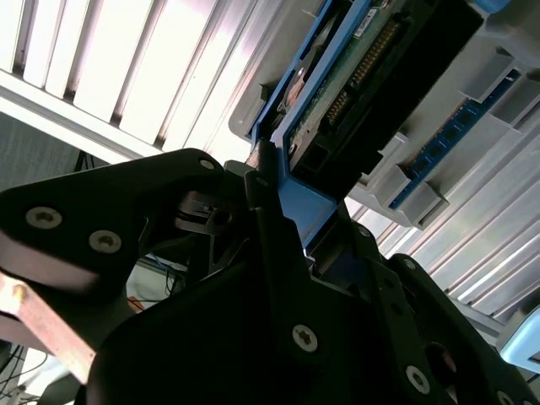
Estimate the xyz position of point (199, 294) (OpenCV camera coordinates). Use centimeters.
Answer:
(-1.5, 2.0, 7.0)

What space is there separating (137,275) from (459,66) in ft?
4.315

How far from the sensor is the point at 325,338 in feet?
0.215

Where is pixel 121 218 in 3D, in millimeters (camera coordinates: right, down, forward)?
(-33, 4, 74)

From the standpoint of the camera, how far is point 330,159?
0.123 m

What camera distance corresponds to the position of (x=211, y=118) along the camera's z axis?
283 millimetres

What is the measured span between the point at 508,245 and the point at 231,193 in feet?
1.194

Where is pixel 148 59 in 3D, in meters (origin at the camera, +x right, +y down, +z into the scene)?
(-0.094, -0.110, 0.258)

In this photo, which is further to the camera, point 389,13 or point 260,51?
point 260,51

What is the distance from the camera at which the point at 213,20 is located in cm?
24.4

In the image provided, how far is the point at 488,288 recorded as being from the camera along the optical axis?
1.260ft

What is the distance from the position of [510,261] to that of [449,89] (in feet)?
0.730

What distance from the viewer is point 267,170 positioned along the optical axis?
12.9 cm

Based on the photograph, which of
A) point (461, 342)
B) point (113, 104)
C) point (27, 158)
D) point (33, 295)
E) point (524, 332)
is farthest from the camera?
point (27, 158)

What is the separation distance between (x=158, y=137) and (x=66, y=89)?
0.081 metres

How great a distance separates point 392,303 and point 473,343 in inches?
1.05

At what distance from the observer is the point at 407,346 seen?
0.074m

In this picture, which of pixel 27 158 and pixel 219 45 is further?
pixel 27 158

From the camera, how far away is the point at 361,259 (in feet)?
0.342

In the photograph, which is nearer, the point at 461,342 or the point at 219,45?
the point at 461,342

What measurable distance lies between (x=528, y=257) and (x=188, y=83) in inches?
15.47

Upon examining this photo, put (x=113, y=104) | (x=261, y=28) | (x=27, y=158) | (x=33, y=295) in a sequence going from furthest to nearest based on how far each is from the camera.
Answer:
(x=27, y=158) > (x=113, y=104) > (x=261, y=28) > (x=33, y=295)

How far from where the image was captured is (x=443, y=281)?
37.9cm
